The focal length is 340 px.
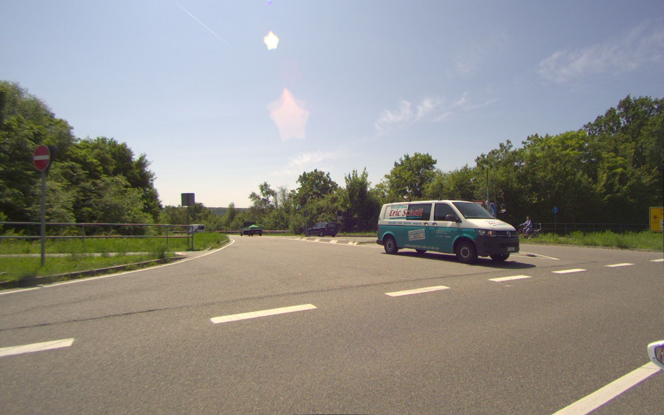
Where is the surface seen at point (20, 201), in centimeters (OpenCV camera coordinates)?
(-1797, -49, 1947)

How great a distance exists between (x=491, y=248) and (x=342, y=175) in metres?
31.6

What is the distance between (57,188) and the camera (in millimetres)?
22568

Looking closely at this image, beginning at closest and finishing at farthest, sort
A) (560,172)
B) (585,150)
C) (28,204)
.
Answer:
(28,204) → (560,172) → (585,150)

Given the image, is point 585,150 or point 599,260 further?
point 585,150

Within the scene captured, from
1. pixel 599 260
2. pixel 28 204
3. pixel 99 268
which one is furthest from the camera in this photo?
pixel 28 204

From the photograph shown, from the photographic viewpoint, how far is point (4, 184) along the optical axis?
2070 cm

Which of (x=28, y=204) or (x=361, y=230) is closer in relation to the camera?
(x=28, y=204)

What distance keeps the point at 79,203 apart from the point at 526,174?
4216cm

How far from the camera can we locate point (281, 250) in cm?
1323

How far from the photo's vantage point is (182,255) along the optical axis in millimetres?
12324

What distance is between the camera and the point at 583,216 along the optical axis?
114 feet

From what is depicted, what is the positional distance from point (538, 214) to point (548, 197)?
6.09 feet

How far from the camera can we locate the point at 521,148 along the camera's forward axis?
43429 mm

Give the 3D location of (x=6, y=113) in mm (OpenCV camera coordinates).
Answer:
(-22403, -6341, 23229)

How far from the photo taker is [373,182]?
147ft

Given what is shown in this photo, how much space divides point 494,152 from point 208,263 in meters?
41.2

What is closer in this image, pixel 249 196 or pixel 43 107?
pixel 43 107

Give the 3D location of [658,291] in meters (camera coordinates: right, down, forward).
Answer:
(6.22, 1.49, 6.53)

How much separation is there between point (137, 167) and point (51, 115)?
10243 millimetres

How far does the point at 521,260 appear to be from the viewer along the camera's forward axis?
34.1 feet

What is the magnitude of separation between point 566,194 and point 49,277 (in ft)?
132

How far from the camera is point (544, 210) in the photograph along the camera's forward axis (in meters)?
34.2
